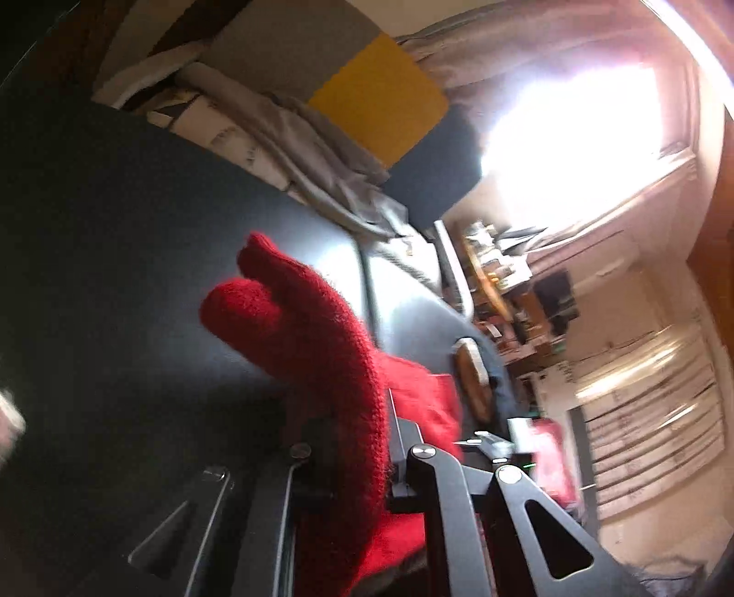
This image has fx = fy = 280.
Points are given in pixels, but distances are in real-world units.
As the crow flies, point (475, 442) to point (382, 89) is 94.2cm.
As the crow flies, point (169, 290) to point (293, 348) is 17.4cm.
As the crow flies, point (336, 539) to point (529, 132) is 152.8cm.
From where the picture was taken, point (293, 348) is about 12.0cm away.
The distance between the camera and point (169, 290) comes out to 21.2cm.
